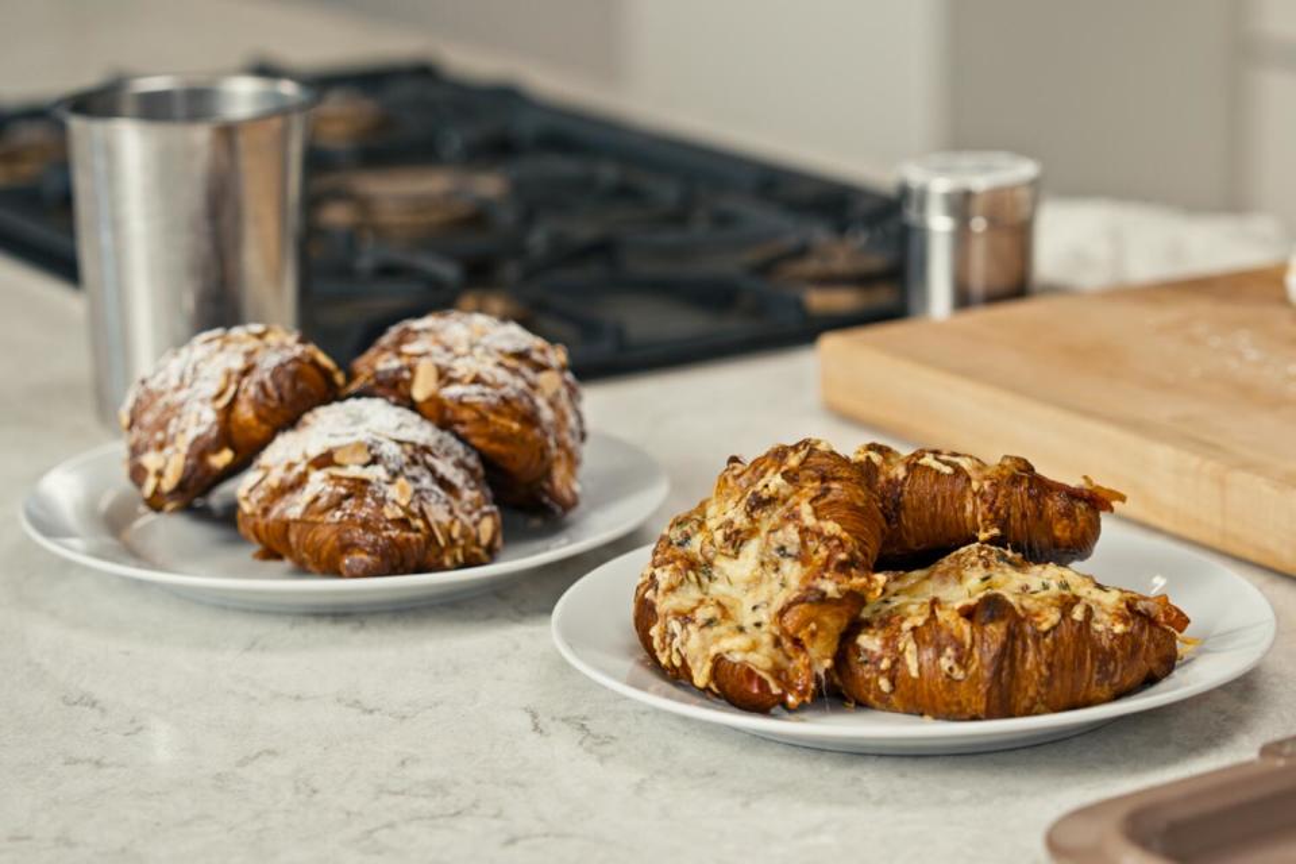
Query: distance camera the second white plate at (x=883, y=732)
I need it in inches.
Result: 37.3 in, roughly.
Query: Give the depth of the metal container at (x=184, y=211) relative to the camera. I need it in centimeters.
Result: Around 137.1 cm.
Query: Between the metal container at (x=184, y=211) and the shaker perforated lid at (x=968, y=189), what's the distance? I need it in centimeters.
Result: Somewhere around 38.6 cm.
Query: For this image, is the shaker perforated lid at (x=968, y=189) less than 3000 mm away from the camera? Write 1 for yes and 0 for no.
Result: 1
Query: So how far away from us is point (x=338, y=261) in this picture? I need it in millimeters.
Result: 1733 mm from the camera.
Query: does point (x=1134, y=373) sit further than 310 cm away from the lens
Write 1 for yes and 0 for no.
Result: 0
